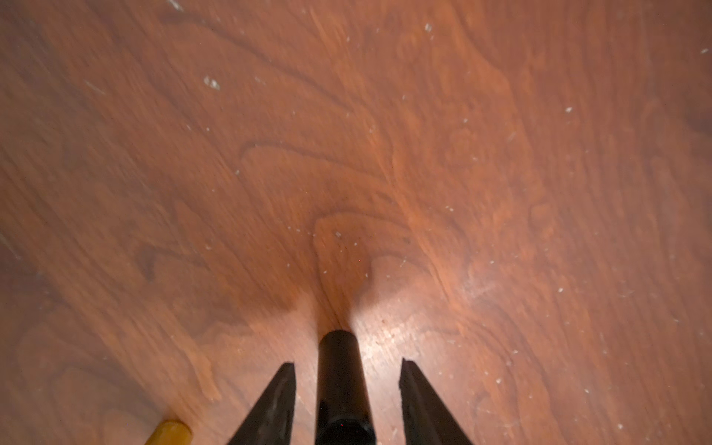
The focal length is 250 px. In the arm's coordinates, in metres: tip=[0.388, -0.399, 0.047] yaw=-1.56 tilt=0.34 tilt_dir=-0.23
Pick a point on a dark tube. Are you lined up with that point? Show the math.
Dark tube: at (345, 425)
Going straight down, the gripper lands at: (350, 370)
Offset right in the image ≈ -0.003 m
Offset up in the image ≈ -0.004 m
Image right, in the arm's axes = (cos(yaw), sin(yaw)) = (cos(-1.56), sin(-1.56)) = (0.011, -1.000)
Image up, in the arm's axes = (-sin(yaw), cos(yaw)) = (1.000, 0.011)
Move = offset right · image right + offset up · image up = -0.003 · (0.011, -1.000) + (-0.004) · (1.000, 0.011) = (-0.004, 0.003) m
New position = tip + move = (0.388, -0.399) + (-0.004, 0.003) = (0.384, -0.396) m
Length of the move = √((-0.004)² + 0.003²) = 0.005 m
Lined up (within 0.02 m)? 0.005 < 0.02, so yes
